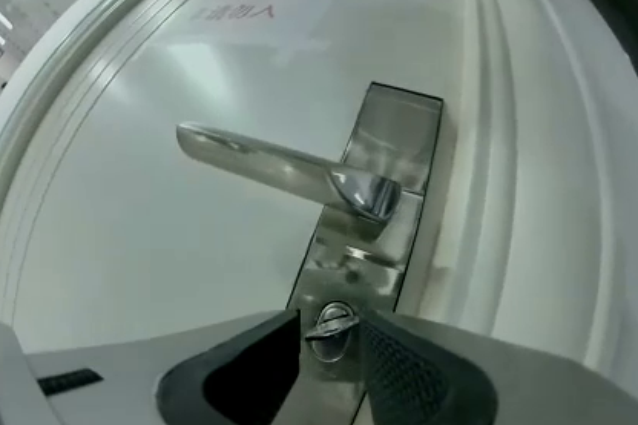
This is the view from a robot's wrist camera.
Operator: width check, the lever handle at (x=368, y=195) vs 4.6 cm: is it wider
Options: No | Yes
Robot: No
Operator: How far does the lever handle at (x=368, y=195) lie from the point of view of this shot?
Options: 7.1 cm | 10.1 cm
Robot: 10.1 cm
